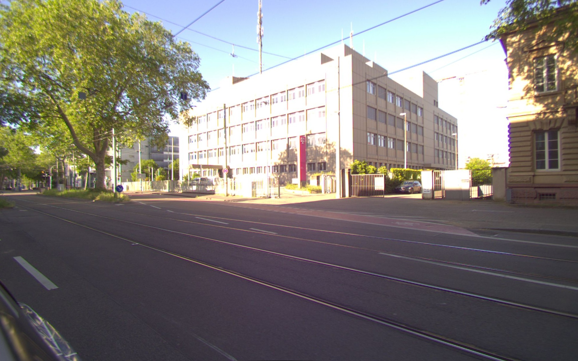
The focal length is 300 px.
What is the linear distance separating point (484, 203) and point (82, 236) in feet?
65.1

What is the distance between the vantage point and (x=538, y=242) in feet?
23.6

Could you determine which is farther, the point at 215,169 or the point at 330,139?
the point at 215,169

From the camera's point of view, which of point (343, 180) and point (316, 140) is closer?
point (343, 180)

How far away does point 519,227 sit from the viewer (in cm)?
927

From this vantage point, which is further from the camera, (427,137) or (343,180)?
(427,137)

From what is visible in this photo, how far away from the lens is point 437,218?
1266 cm

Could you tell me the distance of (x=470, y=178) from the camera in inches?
771

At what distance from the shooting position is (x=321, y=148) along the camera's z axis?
177 feet

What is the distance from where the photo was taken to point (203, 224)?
10.9 m

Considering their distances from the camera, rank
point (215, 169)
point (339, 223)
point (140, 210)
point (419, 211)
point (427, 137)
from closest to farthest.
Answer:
point (339, 223) < point (419, 211) < point (140, 210) < point (215, 169) < point (427, 137)

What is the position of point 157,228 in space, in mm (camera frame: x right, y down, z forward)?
(-4367, 1645, 10312)

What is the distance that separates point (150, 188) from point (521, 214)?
63359 mm

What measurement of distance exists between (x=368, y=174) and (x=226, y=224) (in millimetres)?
19192

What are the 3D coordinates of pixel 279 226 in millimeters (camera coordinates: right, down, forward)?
(-167, 1576, 10405)

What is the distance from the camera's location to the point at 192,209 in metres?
18.1

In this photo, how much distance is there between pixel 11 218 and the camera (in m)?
14.2

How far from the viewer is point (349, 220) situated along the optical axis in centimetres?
1165

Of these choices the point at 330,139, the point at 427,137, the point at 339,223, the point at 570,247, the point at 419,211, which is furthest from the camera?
the point at 427,137

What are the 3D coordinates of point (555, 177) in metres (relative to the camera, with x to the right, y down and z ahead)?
(15.10, -0.13, 16.71)

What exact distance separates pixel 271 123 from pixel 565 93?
50293mm

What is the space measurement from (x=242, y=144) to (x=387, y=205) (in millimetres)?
53089

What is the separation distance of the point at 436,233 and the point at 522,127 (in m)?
13.9
